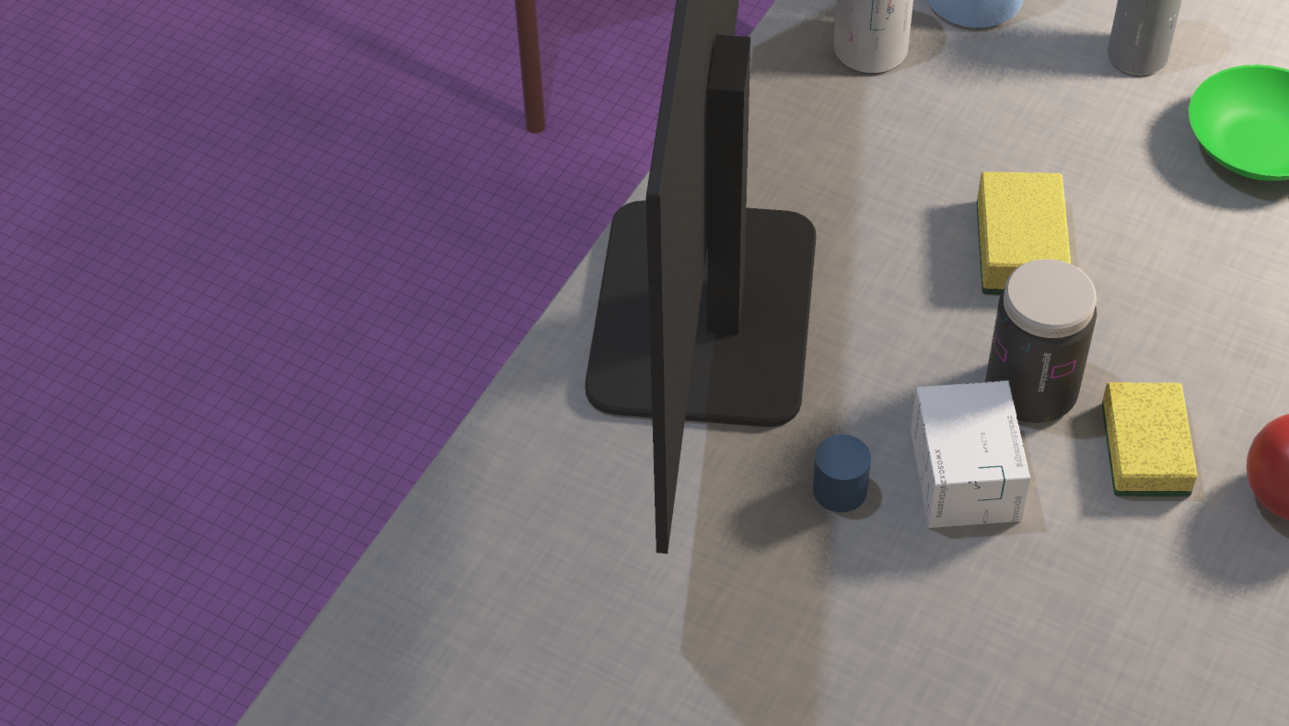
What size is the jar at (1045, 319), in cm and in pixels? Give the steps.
True span: about 13.1 cm
Edge pixels: (1025, 421), (1057, 259)
Span in the image = sqrt((1057 - 1025)^2 + (421 - 259)^2) = 165 px
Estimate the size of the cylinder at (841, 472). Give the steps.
True span: about 5.8 cm
Edge pixels: (838, 512), (844, 434)
Span in the image = sqrt((844 - 838)^2 + (512 - 434)^2) = 78 px
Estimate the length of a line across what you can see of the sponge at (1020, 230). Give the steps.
True span: about 7.1 cm
Edge pixels: (979, 233), (1066, 228)
Span in the image = sqrt((1066 - 979)^2 + (233 - 228)^2) = 87 px
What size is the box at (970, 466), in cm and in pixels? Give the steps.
True span: about 10.5 cm
Edge pixels: (965, 383), (975, 524)
Span in the image = sqrt((975 - 965)^2 + (524 - 383)^2) = 141 px
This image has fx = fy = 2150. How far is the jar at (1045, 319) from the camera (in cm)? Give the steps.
Distance = focal length * true span / span in the image = 2150 * 13.1 / 165 = 170.7 cm
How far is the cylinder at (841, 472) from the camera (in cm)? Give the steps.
Distance = focal length * true span / span in the image = 2150 * 5.8 / 78 = 159.9 cm
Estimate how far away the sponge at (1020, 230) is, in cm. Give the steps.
Distance = focal length * true span / span in the image = 2150 * 7.1 / 87 = 175.5 cm
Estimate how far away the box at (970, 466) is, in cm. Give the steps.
Distance = focal length * true span / span in the image = 2150 * 10.5 / 141 = 160.1 cm
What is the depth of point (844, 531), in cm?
160.2
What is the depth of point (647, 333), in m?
1.709
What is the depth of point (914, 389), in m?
1.682
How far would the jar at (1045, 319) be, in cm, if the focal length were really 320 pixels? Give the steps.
Distance = focal length * true span / span in the image = 320 * 13.1 / 165 = 25.4 cm
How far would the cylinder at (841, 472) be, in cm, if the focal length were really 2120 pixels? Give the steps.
Distance = focal length * true span / span in the image = 2120 * 5.8 / 78 = 157.6 cm
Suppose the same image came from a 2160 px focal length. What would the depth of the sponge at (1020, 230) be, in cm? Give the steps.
Distance = focal length * true span / span in the image = 2160 * 7.1 / 87 = 176.3 cm
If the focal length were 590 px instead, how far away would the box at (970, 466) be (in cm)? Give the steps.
Distance = focal length * true span / span in the image = 590 * 10.5 / 141 = 43.9 cm
